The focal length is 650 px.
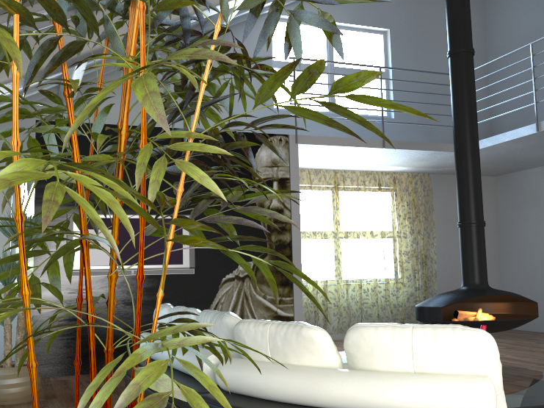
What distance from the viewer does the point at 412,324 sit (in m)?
2.03

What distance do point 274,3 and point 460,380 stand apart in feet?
3.84

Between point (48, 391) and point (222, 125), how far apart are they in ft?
15.3

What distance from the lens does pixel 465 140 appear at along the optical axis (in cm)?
602

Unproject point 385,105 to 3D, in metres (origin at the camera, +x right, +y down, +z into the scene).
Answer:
(0.18, -0.16, 1.06)

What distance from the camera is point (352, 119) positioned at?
3.77 ft

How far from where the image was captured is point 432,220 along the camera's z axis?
1656 cm

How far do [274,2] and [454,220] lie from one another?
374 inches

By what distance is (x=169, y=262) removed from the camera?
22.9 feet

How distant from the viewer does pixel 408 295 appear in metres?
15.8

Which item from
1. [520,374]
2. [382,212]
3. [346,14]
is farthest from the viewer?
[382,212]

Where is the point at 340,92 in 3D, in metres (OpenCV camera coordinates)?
(0.11, -0.19, 1.09)

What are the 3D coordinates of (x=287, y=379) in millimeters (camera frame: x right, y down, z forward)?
(51, 576, 2140)

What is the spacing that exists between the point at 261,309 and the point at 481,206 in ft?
8.95

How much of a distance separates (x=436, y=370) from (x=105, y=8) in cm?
137

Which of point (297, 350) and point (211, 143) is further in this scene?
point (297, 350)

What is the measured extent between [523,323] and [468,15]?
287cm

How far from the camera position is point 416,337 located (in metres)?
1.98

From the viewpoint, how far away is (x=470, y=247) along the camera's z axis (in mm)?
5920

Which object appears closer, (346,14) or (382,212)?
(346,14)

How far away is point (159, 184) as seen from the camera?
3.69 ft

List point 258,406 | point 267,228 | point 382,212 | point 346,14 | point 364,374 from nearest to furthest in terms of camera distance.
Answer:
point 364,374
point 258,406
point 267,228
point 346,14
point 382,212

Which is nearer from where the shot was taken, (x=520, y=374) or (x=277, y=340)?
(x=277, y=340)
